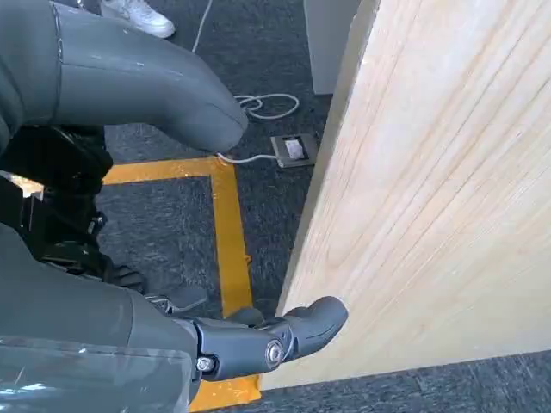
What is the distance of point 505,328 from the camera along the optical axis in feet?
1.80

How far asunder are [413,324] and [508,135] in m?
0.32

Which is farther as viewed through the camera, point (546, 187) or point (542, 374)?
point (542, 374)

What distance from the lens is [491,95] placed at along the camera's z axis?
169mm

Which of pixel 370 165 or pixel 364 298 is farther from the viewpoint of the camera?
pixel 364 298

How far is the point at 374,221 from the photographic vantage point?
23.9cm

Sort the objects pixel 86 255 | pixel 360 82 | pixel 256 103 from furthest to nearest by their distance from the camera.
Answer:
1. pixel 256 103
2. pixel 86 255
3. pixel 360 82

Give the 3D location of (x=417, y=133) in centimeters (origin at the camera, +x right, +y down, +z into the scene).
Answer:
(6.6, -3.4, 17.9)

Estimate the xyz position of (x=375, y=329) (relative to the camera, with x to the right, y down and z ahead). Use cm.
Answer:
(11.7, 14.6, 44.8)

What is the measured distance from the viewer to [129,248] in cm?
77.1

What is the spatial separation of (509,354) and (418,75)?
2.554 feet

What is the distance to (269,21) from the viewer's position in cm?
131.1

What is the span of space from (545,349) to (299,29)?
1141mm

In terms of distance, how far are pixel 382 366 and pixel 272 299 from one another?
23.3 cm

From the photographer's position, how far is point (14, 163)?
1.186 feet

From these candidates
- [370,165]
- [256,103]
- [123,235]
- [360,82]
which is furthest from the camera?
[256,103]

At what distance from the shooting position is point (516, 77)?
0.532 ft

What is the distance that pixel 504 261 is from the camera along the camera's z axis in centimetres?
33.1

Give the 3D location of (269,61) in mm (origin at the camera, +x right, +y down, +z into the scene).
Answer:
(-20, -459, 1181)

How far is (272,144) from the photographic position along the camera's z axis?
38.57 inches

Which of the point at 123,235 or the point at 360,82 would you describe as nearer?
the point at 360,82

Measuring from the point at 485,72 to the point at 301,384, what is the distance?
623 millimetres

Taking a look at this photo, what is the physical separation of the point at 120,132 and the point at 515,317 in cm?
90.7
